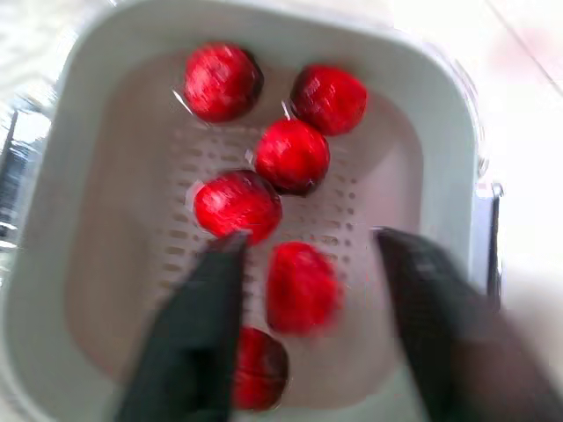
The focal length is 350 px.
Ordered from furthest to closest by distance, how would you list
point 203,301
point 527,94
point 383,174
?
point 527,94 > point 383,174 > point 203,301

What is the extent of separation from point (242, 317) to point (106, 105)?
9.7 cm

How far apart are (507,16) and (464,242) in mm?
184

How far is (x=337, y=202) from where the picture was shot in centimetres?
15.4

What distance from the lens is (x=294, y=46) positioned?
123 millimetres

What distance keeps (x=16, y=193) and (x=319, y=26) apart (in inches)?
4.19

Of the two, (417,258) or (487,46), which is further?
(487,46)

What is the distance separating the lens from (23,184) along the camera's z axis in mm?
100

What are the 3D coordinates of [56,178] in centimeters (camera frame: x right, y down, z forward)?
(-7.1, -1.0, 10.9)

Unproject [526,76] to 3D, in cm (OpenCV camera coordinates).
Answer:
(15.3, -8.4, 21.3)

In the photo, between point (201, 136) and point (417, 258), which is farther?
point (201, 136)

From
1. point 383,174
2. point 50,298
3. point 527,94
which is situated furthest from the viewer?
point 527,94

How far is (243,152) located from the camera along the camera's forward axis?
0.156 meters

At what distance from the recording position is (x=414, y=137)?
0.135 meters

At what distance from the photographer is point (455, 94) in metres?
0.118

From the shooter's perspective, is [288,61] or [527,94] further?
[527,94]

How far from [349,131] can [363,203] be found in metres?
0.032

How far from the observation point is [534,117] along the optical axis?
0.210 meters

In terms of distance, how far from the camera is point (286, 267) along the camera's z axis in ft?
0.476

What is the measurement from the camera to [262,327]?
14.7cm

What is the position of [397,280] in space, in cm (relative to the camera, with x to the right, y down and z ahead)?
(2.7, 1.6, 8.1)

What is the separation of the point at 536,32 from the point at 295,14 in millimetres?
198

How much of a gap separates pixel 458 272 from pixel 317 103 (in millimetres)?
82
